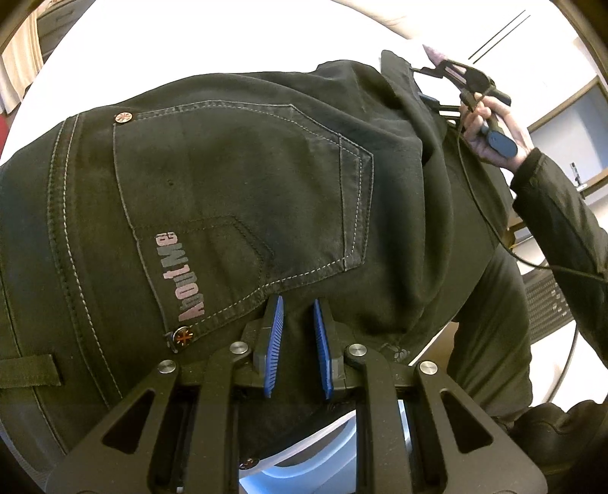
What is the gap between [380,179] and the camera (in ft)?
0.500

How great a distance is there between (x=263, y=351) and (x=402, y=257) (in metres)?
0.107

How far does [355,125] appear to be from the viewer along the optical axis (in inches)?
6.16

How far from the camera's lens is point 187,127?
10.1 cm

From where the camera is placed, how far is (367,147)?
0.156 metres

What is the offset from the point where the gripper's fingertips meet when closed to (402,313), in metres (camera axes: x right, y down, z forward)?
(0.067, 0.008, 0.006)

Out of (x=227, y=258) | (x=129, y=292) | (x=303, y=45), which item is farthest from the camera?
(x=303, y=45)

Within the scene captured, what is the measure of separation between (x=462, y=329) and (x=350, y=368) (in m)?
0.311

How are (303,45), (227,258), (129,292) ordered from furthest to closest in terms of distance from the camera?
1. (303,45)
2. (227,258)
3. (129,292)

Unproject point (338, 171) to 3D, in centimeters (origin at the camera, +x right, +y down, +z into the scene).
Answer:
(2.6, -5.0, 14.7)

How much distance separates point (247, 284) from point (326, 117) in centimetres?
12.7

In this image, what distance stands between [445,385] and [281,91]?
0.189 meters

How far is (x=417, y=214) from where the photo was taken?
5.64 inches

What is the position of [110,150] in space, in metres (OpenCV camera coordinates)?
(-0.089, -0.045, 0.077)

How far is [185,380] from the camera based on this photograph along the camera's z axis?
6.3cm

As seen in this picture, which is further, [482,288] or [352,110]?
[482,288]

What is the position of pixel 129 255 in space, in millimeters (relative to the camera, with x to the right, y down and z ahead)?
(-71, 4, 80)

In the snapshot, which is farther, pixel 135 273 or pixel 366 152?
pixel 366 152

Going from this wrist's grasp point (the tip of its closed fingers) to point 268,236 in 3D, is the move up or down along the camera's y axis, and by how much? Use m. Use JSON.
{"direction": "up", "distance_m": 0.040}

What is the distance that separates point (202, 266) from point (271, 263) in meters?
0.035

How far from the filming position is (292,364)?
0.351ft

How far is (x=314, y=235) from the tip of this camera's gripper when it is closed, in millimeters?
42

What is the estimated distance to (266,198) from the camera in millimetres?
122

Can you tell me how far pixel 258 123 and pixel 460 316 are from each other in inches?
14.38

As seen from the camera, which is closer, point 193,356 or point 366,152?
point 193,356

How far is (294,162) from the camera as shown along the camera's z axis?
0.133 m

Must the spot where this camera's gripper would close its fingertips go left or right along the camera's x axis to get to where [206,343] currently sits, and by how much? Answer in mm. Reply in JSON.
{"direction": "left", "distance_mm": 41}
